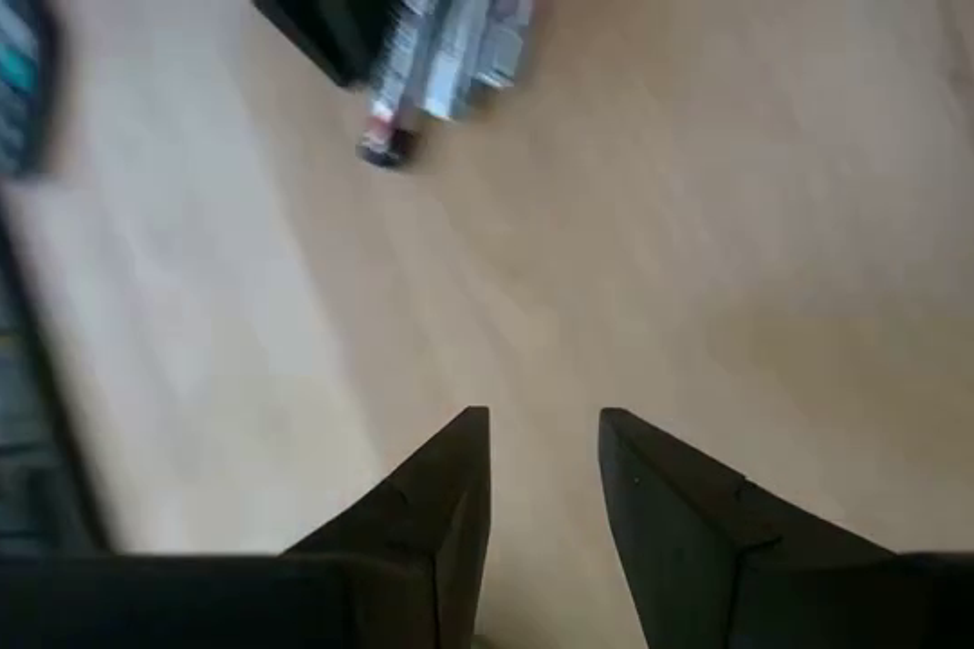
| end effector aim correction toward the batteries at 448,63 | left by 2.6 centimetres and up by 6.9 centimetres |
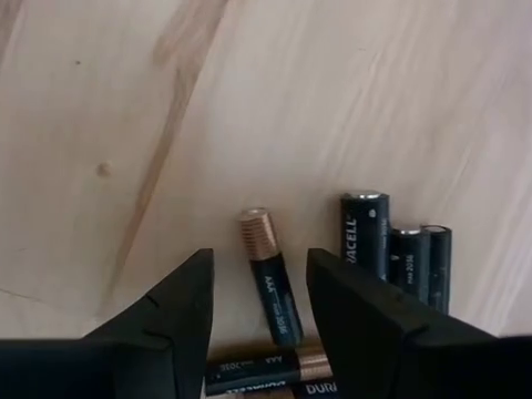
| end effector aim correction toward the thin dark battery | right by 0.3 centimetres and down by 0.3 centimetres |
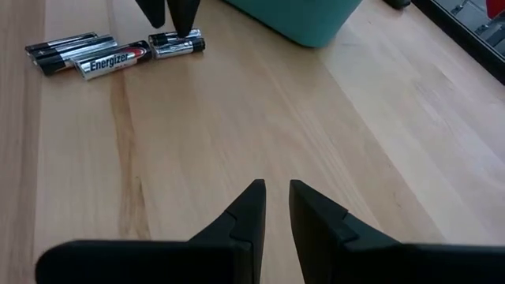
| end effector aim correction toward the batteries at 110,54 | left by 11.0 centimetres and up by 5.2 centimetres |
